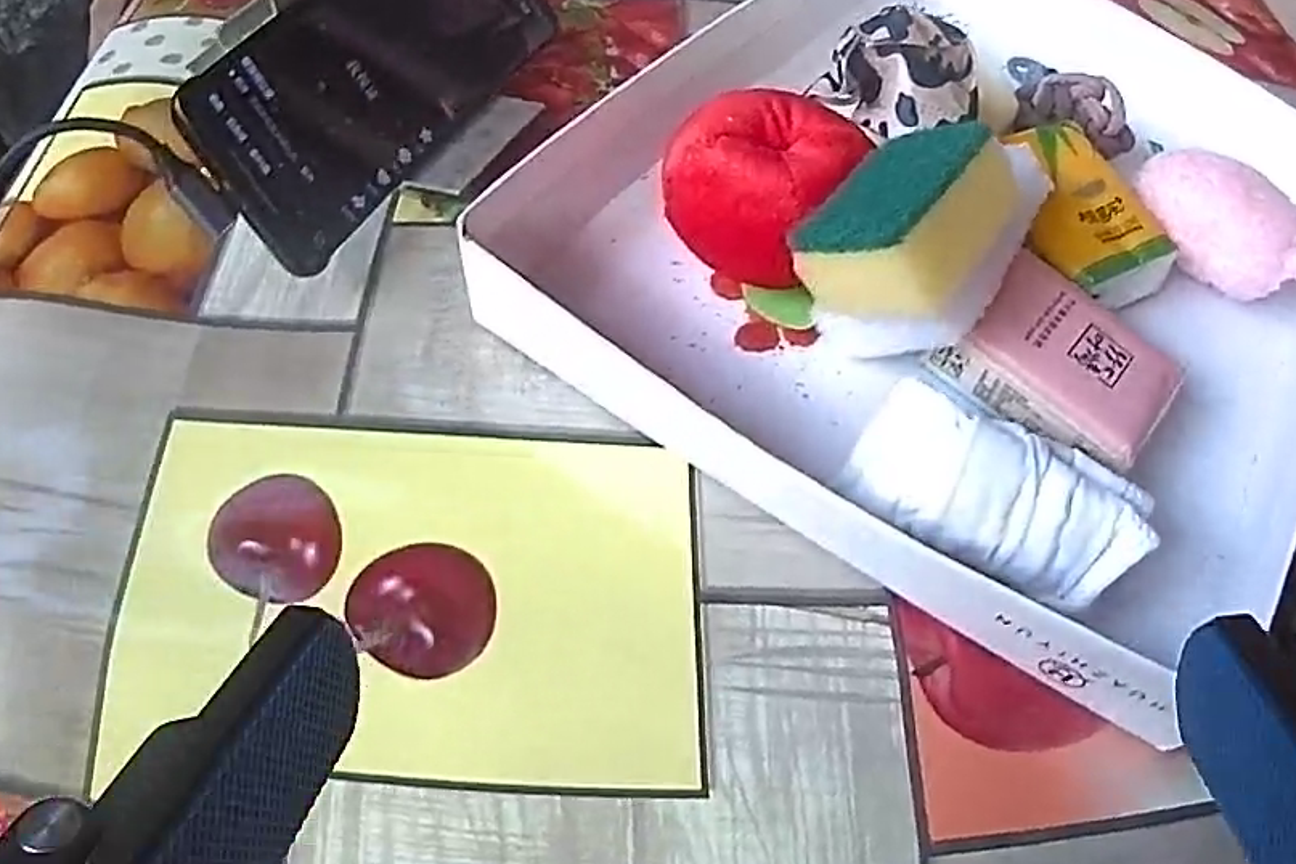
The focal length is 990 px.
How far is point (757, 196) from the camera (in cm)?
29.0
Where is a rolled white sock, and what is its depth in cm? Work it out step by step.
Pixel: (994, 495)
Edges: (868, 423), (1129, 569)
Apparent size = sqrt((1129 - 868)**2 + (569 - 423)**2) = 299 px
Real size ~ 8.2 cm
Depth = focal length * real size / apparent size = 990 * 8.2 / 299 = 27.2 cm
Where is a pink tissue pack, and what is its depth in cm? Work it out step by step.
Pixel: (1076, 357)
Edges: (983, 316), (1150, 433)
Apparent size = sqrt((1150 - 983)**2 + (433 - 316)**2) = 204 px
Real size ~ 6.2 cm
Depth = focal length * real size / apparent size = 990 * 6.2 / 204 = 30.1 cm
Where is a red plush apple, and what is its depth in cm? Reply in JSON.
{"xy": [757, 163], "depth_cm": 29.3}
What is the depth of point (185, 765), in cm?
7.3
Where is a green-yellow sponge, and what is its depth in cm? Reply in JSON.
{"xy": [908, 219], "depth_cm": 25.4}
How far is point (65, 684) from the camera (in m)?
0.202
